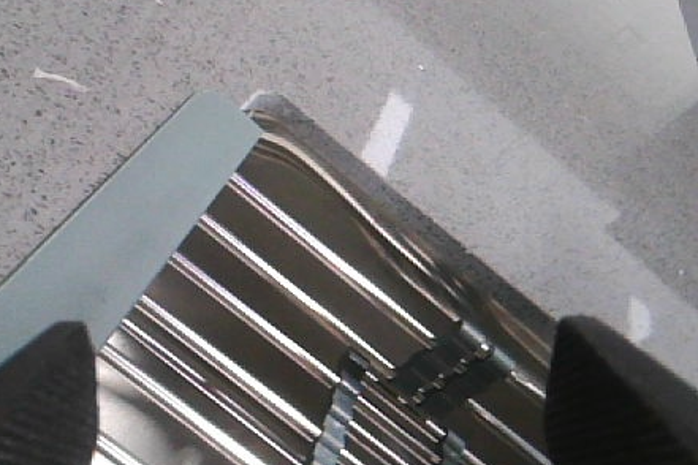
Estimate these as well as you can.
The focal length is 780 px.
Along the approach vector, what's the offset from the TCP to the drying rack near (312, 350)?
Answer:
Around 244 mm.
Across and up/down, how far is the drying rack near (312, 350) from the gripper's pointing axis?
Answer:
Left 4 mm, then down 160 mm.
